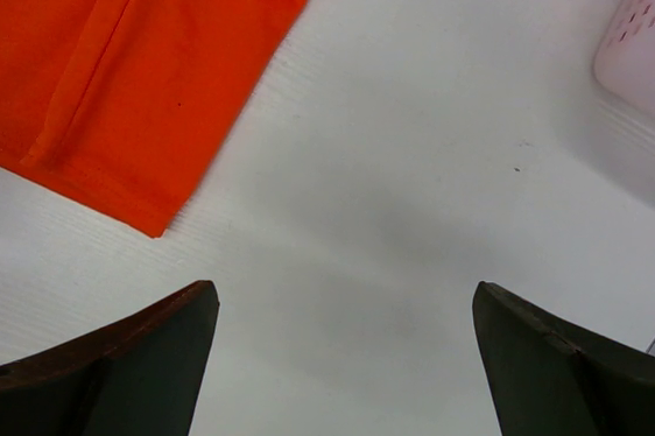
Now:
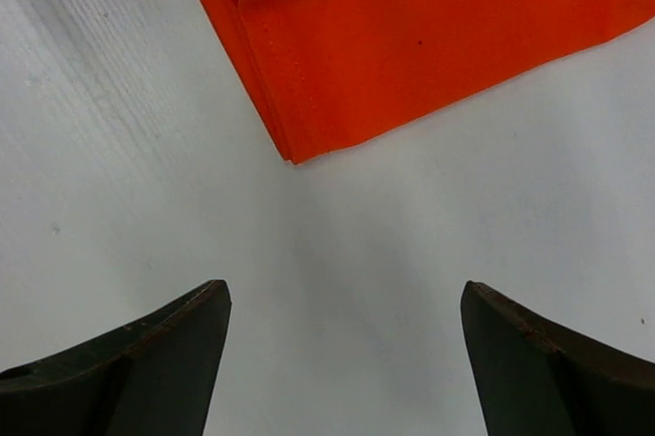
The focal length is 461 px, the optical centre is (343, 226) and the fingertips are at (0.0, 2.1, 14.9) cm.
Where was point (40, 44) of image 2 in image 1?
out of view
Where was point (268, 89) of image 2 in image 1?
[106, 204]
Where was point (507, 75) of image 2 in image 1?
[254, 81]
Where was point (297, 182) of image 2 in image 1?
[171, 247]
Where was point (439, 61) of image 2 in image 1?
[201, 105]
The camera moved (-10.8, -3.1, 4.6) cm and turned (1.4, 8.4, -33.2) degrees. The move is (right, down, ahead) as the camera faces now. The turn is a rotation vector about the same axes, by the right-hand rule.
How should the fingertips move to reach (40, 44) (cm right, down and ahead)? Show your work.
Same point in image 1: out of view, so can't triangulate
Depth ≈ 17.5 cm
Right of the camera ≈ -11.7 cm
Down from the camera ≈ -7.0 cm
From the fingertips = (right, down, depth) - fingertips = (-11.7, -7.0, 17.5) - (0.0, 2.1, 14.9) = (-11.7, -9.1, 2.6) cm
If I closed now, would that point be between the fingertips? no
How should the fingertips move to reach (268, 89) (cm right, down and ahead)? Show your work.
Same point in image 1: (106, 204)
Lens distortion: small
Without the rotation = (106, 204) rotated by (-1.4, -8.4, 33.2) degrees = (72, 57)
Shift in x = 72 - 268 = -196 px
Pixels from centre = 72 - 343 = -271 px
Depth = (focal length · move right - pixels from centre · move ahead) / shift = (461 · (-10.8) - (-271) · 4.6) / (-196) = (-4978.8 - (-1246.6)) / (-196) = -3732.2 / (-196) = 19.0 cm
Right of the camera = (x - centre x) · depth / focal length = (268 - 343) · 19.0 / 461 = -3.1 cm
Down from the camera = (y - centre y) · depth / focal length = (89 - 226) · 19.0 / 461 = -5.6 cm
From the fingertips = (right, down, depth) - fingertips = (-3.1, -5.6, 19.0) - (0.0, 2.1, 14.9) = (-3.1, -7.7, 4.1) cm
If I closed now, would that point be between the fingertips? no
